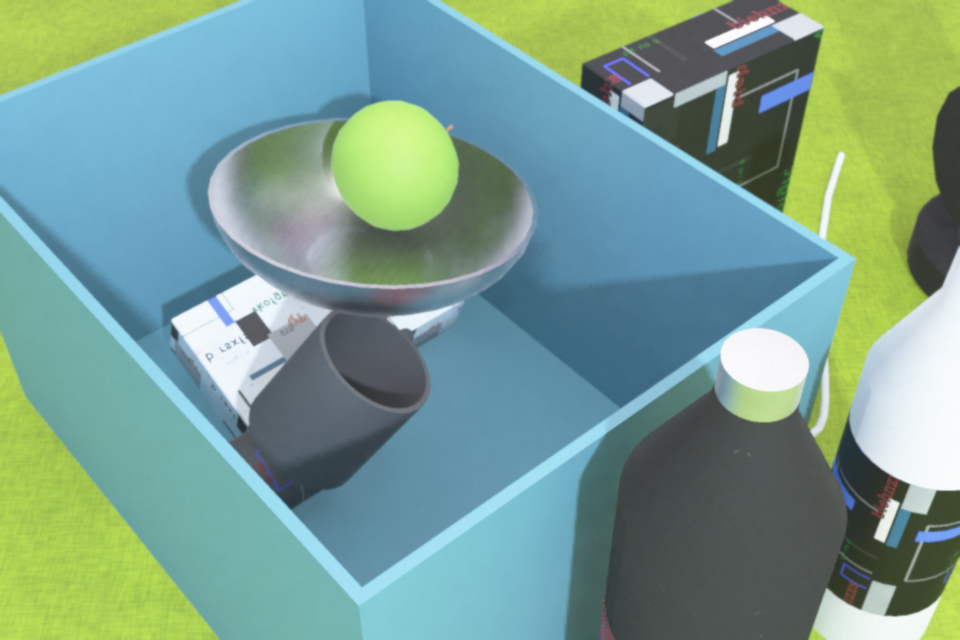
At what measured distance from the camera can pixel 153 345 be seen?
34.03 inches

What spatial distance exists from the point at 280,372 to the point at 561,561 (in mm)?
212

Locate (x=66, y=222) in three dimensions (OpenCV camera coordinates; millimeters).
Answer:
(-257, -61, 772)

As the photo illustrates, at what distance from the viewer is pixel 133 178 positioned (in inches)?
31.04

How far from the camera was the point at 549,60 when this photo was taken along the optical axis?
1.127 metres

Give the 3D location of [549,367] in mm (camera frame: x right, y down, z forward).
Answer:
(48, 32, 850)

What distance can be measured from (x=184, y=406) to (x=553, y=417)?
13.15 inches

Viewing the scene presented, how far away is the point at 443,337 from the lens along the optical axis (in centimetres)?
87.0

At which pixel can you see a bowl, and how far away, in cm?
(334, 242), 74.5 cm

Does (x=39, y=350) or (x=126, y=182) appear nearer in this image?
(x=39, y=350)

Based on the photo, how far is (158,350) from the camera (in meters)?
0.861

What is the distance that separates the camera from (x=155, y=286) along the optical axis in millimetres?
851

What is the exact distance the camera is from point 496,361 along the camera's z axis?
2.801 ft

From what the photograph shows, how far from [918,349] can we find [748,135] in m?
0.259

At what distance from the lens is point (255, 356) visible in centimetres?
78.7

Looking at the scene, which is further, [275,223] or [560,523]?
[275,223]

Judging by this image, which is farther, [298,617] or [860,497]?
[860,497]

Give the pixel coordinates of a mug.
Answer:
(329, 413)

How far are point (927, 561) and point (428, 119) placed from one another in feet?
1.193
